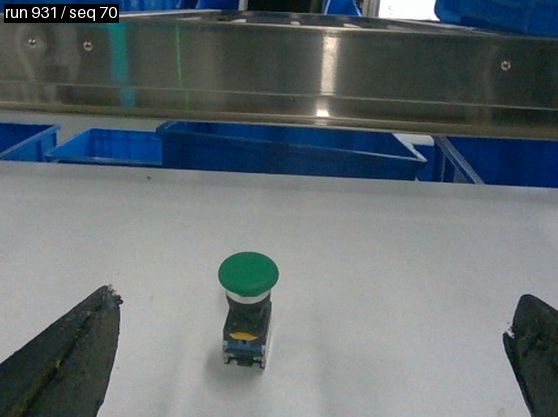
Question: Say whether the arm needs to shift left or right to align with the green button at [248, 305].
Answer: Left

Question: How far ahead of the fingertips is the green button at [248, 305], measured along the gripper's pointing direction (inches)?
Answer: 5.8 inches

